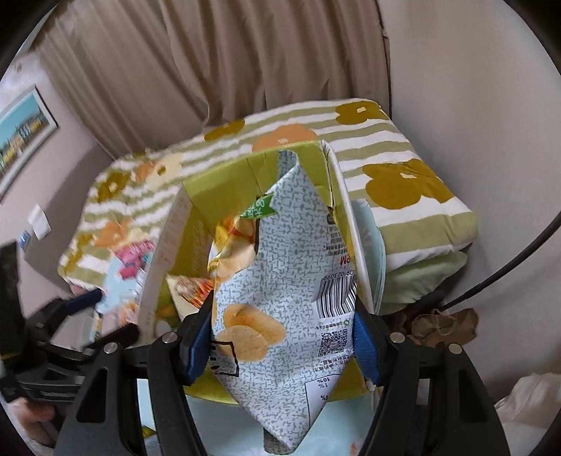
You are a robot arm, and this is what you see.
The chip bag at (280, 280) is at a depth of 9.1cm.
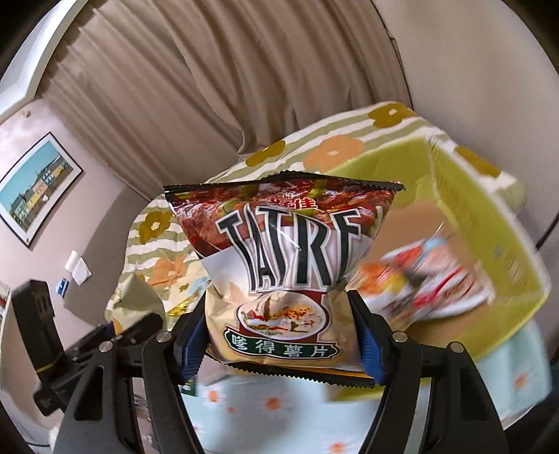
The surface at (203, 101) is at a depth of 110.5cm.
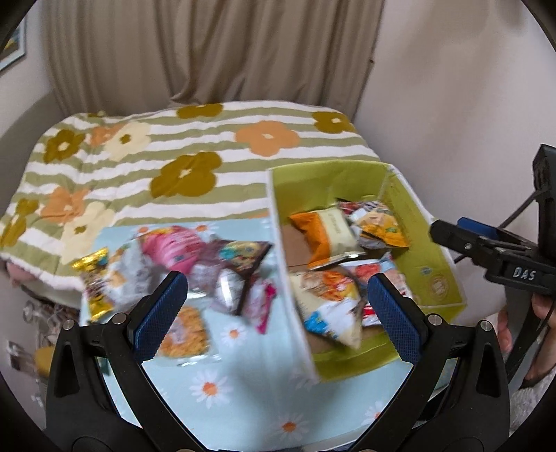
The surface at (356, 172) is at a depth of 38.2cm.
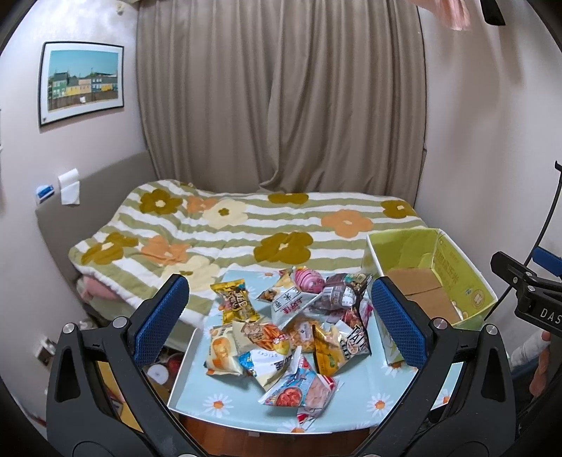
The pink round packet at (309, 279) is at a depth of 45.1cm.
